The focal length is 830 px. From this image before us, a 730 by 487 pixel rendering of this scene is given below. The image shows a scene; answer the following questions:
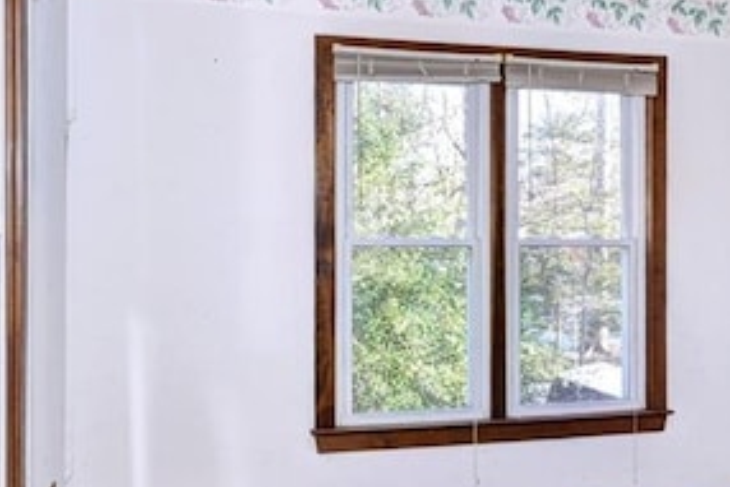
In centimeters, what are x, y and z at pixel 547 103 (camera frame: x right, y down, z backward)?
(80, -61, -361)

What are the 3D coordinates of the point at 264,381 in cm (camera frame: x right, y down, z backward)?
(-39, 55, -329)

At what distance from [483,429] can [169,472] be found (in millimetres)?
1285

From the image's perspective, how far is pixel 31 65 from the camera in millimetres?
2445

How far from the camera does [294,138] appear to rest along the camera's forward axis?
10.9 ft

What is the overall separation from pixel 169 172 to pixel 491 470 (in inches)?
71.1

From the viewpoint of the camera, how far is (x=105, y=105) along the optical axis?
320cm

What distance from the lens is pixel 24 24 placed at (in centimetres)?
234

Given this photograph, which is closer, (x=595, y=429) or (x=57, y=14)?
(x=57, y=14)

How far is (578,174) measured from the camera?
3.66 meters

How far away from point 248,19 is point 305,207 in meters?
0.77

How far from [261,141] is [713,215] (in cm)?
206

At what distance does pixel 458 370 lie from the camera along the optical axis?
352 centimetres

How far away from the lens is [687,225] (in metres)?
3.71

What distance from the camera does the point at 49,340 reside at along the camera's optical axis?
2779 mm

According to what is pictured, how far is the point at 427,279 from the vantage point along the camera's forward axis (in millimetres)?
3496

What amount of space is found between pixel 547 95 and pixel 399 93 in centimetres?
67

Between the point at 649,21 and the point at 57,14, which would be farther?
the point at 649,21

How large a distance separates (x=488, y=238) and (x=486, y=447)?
2.91ft

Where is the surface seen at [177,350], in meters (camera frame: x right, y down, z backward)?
(-0.72, 0.42, -3.23)
